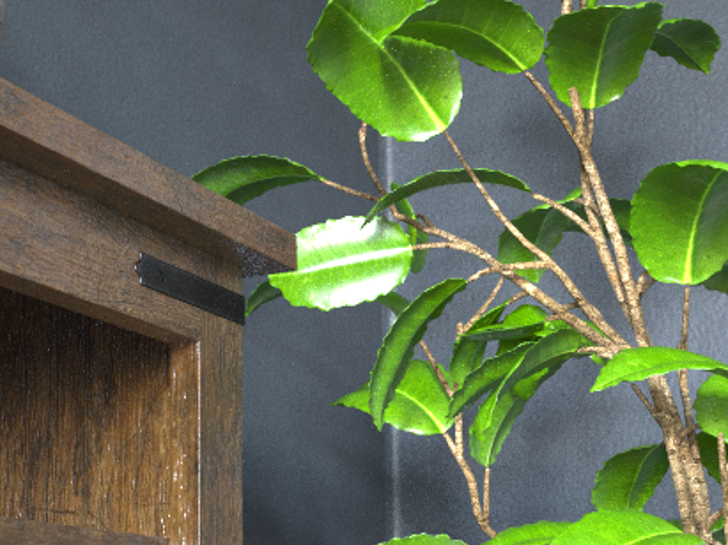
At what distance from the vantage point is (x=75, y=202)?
138 cm

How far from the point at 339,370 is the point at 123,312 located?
145 centimetres

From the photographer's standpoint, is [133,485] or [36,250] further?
[133,485]

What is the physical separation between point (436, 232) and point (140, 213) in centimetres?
58

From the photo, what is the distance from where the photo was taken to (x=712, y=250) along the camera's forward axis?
1.75 metres

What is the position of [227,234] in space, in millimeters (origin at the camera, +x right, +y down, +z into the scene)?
(-132, -36, 1528)

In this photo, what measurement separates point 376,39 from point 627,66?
30 centimetres

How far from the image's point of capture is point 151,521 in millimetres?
1588

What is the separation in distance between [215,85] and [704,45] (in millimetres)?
829

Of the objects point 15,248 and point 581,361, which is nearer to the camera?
point 15,248

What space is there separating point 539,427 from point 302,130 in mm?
700

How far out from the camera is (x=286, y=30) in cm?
282

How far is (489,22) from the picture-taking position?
173 centimetres

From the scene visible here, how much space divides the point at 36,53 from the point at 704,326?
1326mm

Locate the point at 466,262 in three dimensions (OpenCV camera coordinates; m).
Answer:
(0.20, -0.02, 3.04)

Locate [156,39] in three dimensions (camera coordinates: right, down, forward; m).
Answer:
(-0.31, -0.35, 2.40)

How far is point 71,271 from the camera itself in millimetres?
1357

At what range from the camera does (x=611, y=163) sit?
2965 millimetres

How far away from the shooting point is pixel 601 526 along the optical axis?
154cm

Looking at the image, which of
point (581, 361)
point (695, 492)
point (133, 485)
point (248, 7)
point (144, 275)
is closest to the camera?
point (144, 275)

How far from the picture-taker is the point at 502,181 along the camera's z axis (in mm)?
1859

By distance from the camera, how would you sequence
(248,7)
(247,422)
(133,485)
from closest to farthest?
(133,485), (247,422), (248,7)

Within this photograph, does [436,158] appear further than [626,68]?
Yes
